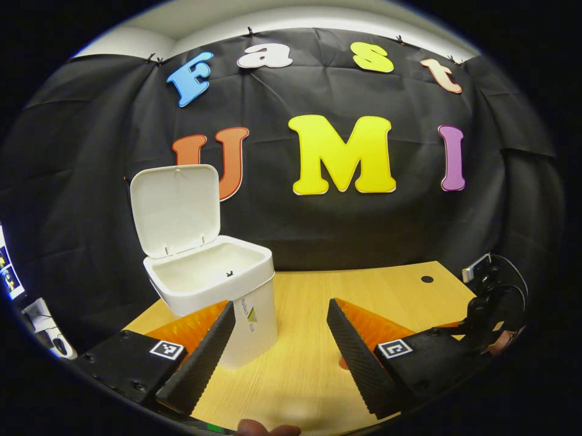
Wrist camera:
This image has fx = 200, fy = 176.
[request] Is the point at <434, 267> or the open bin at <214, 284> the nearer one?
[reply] the open bin at <214, 284>
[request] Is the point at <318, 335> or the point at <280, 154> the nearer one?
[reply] the point at <318, 335>
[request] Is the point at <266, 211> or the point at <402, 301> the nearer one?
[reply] the point at <402, 301>
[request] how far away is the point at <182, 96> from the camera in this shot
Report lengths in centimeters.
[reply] 55.7 cm
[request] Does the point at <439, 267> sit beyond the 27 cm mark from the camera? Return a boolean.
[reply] true
